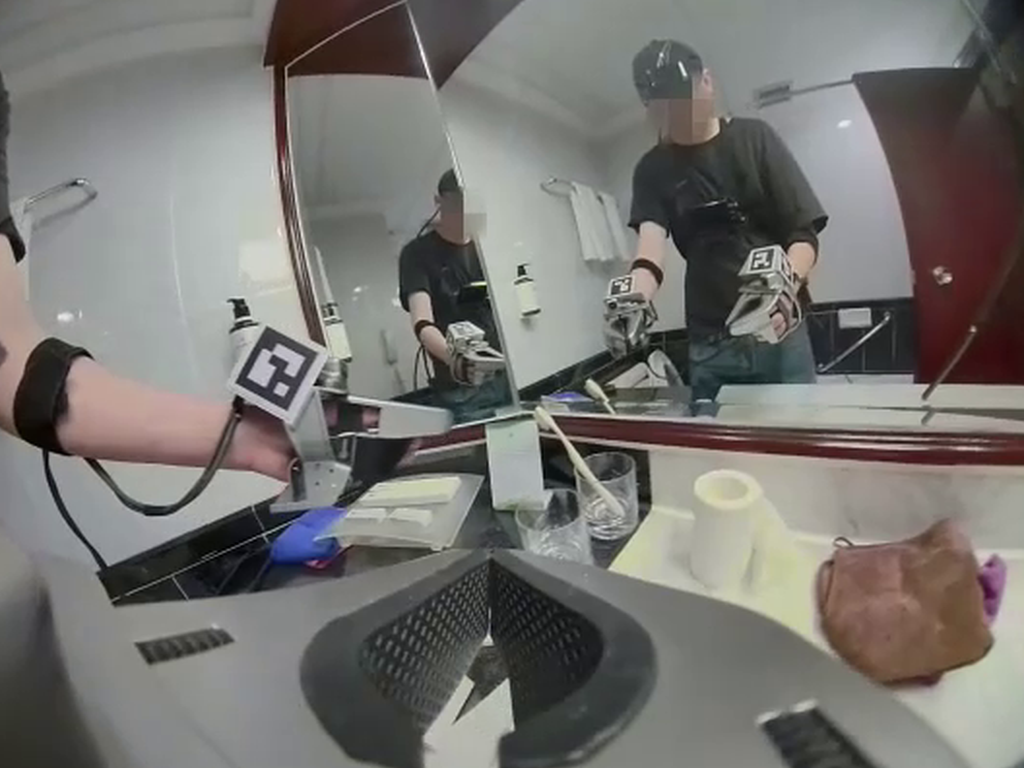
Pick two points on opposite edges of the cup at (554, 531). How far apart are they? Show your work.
True size ≈ 6.7 cm
Edge pixels: (522, 541), (584, 523)
Apparent size = √((584 − 522)² + (541 − 523)²) = 65 px
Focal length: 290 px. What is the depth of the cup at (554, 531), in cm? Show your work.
Depth = focal length × true size / apparent size = 290 × 6.7 / 65 = 29.9 cm
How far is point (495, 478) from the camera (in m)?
0.48
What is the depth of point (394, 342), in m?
1.79
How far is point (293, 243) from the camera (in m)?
0.51
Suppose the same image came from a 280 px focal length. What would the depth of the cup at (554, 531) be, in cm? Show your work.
Depth = focal length × true size / apparent size = 280 × 6.7 / 65 = 28.9 cm
